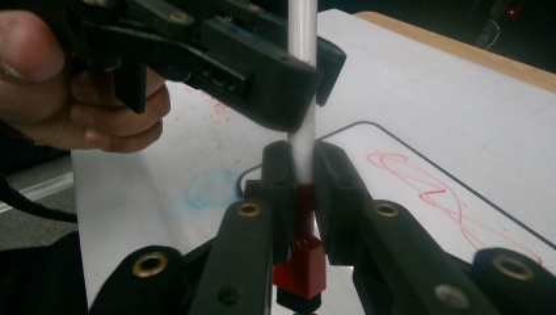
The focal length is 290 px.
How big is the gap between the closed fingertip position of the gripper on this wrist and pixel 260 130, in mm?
193

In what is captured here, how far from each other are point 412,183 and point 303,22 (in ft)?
0.629

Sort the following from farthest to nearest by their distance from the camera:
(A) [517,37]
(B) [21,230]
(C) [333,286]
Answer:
(A) [517,37] > (B) [21,230] > (C) [333,286]

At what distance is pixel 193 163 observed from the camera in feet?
0.881

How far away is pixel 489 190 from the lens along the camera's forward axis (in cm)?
23.3

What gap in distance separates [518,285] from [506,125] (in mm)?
315

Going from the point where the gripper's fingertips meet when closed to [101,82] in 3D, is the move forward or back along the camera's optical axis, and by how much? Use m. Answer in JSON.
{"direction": "forward", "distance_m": 0.031}

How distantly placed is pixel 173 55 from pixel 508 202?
0.862 ft

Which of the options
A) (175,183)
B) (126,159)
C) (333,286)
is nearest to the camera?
(333,286)

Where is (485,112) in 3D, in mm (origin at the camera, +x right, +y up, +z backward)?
(229, 49, -311)

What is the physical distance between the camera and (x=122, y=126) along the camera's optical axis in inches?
6.14

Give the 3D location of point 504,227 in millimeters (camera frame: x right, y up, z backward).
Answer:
(164, -51, -205)

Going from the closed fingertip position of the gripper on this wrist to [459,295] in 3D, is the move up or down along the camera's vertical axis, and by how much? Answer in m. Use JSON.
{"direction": "down", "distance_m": 0.016}

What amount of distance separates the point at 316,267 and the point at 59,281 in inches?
11.22

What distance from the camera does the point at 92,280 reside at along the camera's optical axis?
19.1cm

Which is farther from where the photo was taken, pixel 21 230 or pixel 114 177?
pixel 21 230

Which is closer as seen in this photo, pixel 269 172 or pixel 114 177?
pixel 269 172

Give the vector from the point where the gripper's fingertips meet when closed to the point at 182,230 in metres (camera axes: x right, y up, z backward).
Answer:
(-0.081, -0.049, -0.105)

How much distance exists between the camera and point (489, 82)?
0.354 m

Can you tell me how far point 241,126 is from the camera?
1.006 feet

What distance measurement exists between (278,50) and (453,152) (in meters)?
0.247

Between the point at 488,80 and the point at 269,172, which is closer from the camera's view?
the point at 269,172

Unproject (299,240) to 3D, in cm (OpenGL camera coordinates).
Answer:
(0.7, -2.8, -9.6)

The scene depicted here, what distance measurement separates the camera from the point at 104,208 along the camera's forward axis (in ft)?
0.769

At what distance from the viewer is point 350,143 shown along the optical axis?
276 millimetres

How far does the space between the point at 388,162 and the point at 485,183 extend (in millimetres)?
80

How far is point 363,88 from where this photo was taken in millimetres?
353
